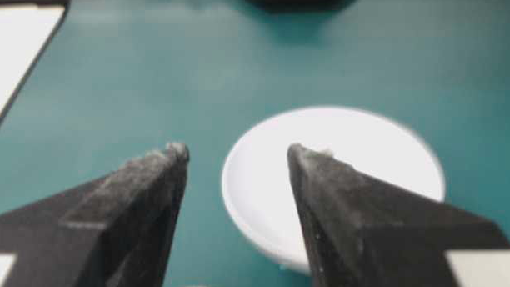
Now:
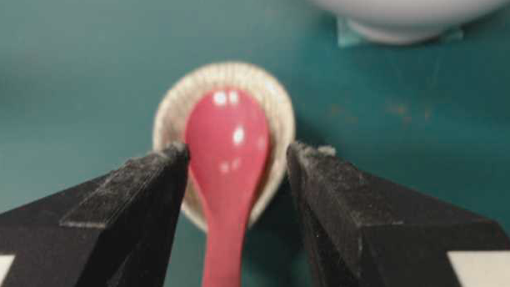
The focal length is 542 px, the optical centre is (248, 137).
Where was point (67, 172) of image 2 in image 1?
out of view
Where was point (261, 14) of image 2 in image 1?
[229, 238]
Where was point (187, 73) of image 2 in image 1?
[171, 286]
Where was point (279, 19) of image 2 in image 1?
[242, 244]
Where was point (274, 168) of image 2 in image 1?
out of view
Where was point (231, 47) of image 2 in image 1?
[205, 265]
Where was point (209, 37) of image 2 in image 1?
[189, 255]
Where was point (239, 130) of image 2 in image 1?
out of view
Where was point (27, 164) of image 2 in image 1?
out of view
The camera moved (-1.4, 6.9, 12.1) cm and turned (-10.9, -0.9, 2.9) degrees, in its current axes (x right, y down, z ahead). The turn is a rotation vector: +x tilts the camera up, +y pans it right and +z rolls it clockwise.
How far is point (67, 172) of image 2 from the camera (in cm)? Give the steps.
In image 1: out of view, so can't triangulate
Depth: about 26.4 cm
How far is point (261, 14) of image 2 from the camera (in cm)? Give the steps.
In image 1: (229, 238)
Lens distortion: small
Corrected for the turn = (229, 238) rotated by (10.9, 0.9, -2.9) degrees = (240, 134)
Parallax in y = 134 - 14 = 120 px
Pixels from centre = 134 - 137 = -3 px
Depth = (focal length * move down - pixels from centre * move ahead) / parallax = (542 * 6.9 - (-3) * 12.1) / 120 = (3739.8 - (-36.3)) / 120 = 3776.1 / 120 = 31.5 cm
